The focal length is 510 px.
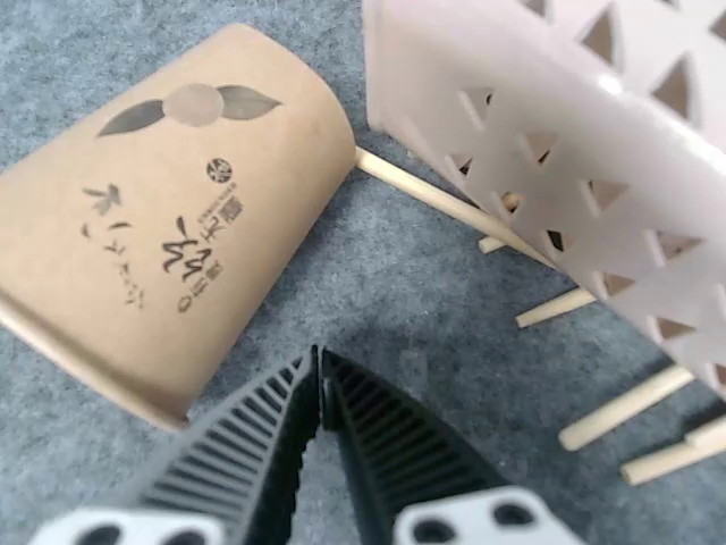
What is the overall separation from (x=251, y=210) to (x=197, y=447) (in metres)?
0.053

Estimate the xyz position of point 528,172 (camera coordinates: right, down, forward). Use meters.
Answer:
(0.039, -0.023, 0.119)

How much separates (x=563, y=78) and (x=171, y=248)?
0.267ft

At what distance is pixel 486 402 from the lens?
148mm

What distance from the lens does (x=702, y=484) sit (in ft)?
0.454

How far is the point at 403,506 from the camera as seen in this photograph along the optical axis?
78 mm

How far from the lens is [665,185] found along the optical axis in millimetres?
92

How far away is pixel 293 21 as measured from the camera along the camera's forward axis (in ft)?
0.623

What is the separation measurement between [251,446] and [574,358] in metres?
0.101

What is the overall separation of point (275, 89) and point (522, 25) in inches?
2.28

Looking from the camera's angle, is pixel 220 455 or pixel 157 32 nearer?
pixel 220 455

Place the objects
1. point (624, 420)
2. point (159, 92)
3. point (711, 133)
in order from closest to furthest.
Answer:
point (711, 133) < point (159, 92) < point (624, 420)

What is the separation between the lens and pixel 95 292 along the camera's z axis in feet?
0.316

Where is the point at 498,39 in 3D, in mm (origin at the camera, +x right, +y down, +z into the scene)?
(25, -43, 95)

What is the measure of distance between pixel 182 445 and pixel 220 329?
0.105 ft

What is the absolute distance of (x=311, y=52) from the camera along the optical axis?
7.31 inches

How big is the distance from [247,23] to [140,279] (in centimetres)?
13.0

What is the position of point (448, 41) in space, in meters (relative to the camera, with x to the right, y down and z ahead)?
(0.018, -0.046, 0.104)

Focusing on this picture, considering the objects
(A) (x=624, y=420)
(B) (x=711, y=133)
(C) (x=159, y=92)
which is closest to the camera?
(B) (x=711, y=133)

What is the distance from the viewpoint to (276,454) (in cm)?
8.8

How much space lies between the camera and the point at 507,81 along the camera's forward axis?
0.100m

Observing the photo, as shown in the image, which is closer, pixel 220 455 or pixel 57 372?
pixel 220 455

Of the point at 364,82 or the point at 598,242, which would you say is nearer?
the point at 598,242
